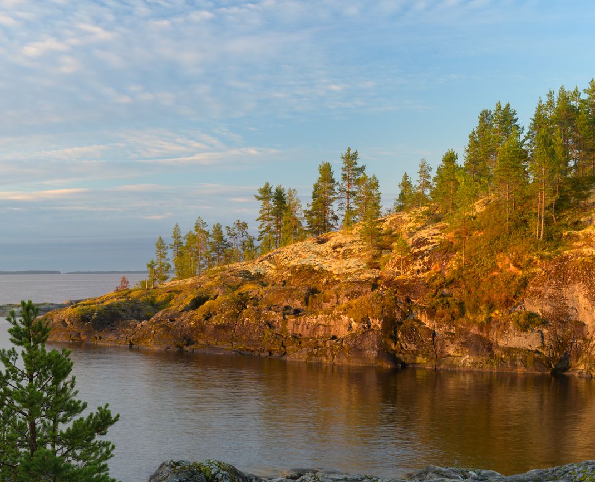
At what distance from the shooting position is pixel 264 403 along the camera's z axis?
2785 inches

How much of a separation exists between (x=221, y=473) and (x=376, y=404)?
32748 millimetres

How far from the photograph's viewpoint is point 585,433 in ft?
180

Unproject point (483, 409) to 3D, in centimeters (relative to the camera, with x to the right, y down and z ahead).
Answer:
(2081, 1906, 6551)

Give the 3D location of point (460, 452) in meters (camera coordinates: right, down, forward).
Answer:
(13.84, 18.19, 49.64)

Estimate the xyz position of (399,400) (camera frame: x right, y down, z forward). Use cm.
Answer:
(1239, 1966, 7130)

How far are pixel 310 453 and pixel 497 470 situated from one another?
50.9 feet

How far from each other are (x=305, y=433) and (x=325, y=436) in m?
2.13

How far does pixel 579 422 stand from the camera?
195 feet

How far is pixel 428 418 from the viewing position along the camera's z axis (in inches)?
2448

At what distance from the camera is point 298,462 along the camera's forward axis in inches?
1903

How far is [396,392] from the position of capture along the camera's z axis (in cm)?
7644

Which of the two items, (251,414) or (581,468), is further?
(251,414)

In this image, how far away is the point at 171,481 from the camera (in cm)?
3794

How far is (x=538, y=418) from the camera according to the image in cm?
6124

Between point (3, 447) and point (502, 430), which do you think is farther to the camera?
point (502, 430)

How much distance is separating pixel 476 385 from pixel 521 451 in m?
30.5

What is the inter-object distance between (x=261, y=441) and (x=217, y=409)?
1361 centimetres

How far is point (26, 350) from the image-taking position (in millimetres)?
15744

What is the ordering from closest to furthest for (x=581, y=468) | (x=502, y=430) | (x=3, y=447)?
1. (x=3, y=447)
2. (x=581, y=468)
3. (x=502, y=430)

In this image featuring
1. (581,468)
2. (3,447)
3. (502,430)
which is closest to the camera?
(3,447)

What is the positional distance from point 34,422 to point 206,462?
28.2 metres

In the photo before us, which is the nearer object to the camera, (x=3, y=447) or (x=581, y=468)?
(x=3, y=447)
